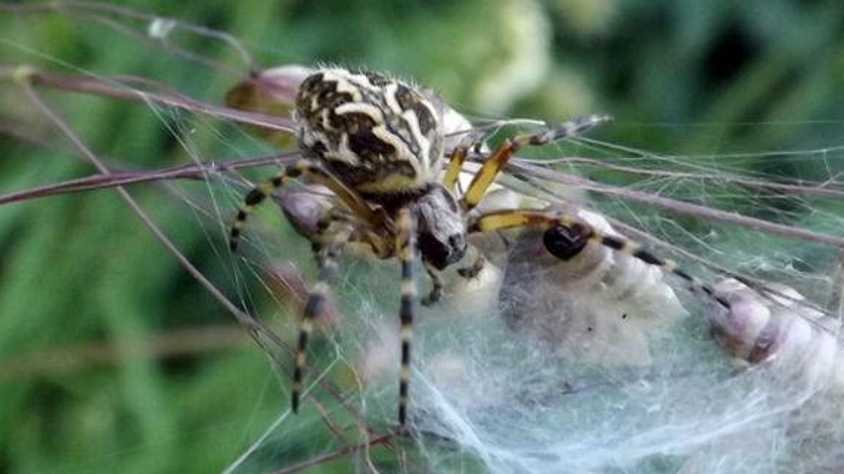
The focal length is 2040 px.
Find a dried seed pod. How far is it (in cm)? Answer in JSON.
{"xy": [796, 341], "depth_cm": 8.6}
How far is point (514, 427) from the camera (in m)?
0.096
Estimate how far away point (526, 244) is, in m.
0.092
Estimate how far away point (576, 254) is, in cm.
8.9
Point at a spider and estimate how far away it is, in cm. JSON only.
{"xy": [406, 195], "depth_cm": 10.1}
